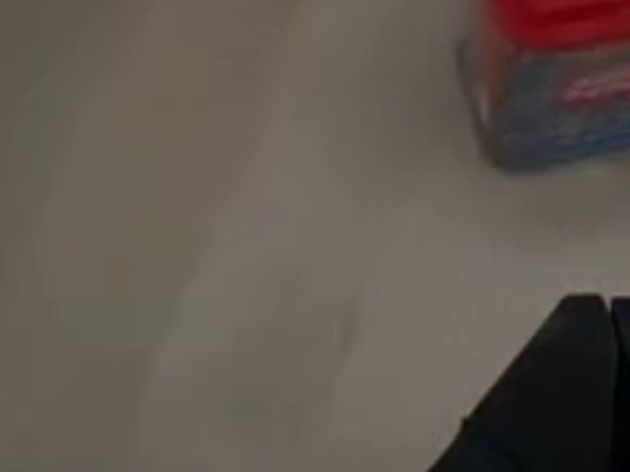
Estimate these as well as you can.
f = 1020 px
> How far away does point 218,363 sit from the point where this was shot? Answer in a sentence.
Its depth is about 10.3 inches.
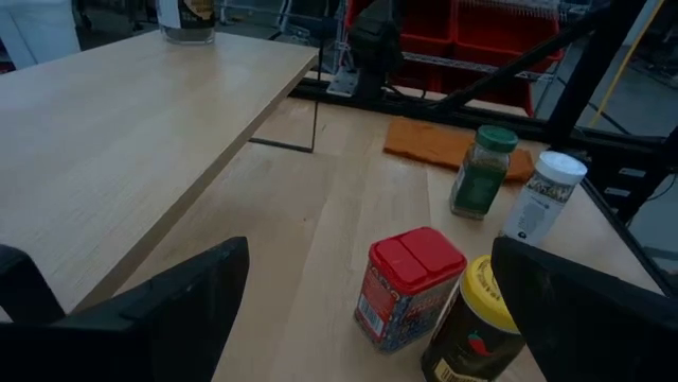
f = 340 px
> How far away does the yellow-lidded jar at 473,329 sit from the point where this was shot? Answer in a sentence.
Its depth is about 7.9 inches.
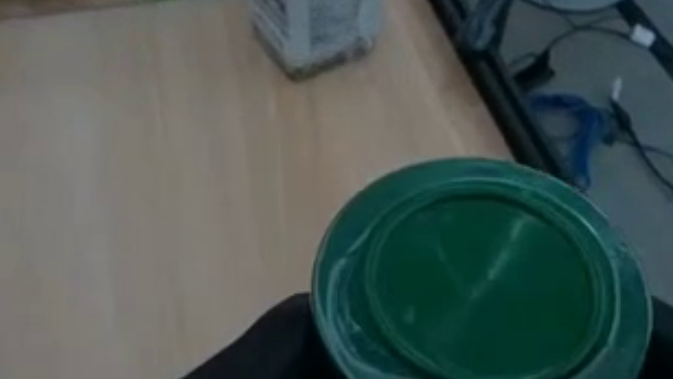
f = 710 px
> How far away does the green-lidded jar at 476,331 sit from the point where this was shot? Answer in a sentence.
Its depth is about 3.4 inches.
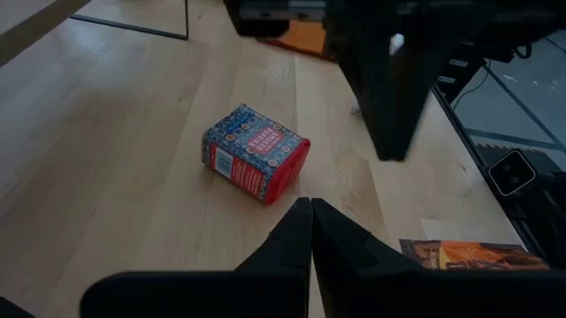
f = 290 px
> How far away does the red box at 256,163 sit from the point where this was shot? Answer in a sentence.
Its depth is about 9.5 inches.
